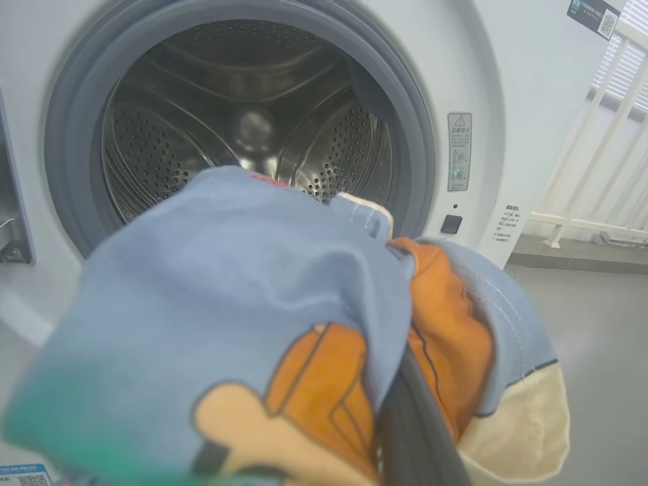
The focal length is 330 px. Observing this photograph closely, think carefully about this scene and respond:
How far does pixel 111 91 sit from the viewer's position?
256mm

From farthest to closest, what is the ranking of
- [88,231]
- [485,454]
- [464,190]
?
[464,190], [88,231], [485,454]

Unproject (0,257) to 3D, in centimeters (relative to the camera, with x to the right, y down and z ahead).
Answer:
(-26.1, 1.2, 28.5)

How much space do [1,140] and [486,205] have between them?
0.426m

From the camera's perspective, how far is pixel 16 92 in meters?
0.242

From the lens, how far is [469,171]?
0.351 m

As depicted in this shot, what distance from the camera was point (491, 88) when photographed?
0.992ft

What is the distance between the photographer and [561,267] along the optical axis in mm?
1545

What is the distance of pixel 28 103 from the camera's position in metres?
0.247

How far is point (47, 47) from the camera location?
0.770ft

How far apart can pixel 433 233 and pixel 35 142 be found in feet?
1.182

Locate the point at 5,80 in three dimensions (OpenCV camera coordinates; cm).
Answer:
(-21.3, -10.9, 23.8)

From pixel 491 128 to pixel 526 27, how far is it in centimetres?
8.9

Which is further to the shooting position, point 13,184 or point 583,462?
point 583,462

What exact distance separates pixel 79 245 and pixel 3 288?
0.241ft

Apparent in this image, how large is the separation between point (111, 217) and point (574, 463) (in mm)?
902

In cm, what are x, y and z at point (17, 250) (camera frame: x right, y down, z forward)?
(-24.8, 0.6, 28.7)

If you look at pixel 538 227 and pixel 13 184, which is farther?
pixel 538 227

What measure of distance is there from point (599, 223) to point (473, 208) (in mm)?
1798

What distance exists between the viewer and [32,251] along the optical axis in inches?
11.44

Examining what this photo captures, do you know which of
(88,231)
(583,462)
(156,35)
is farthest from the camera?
(583,462)

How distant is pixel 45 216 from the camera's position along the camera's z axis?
28.3 cm
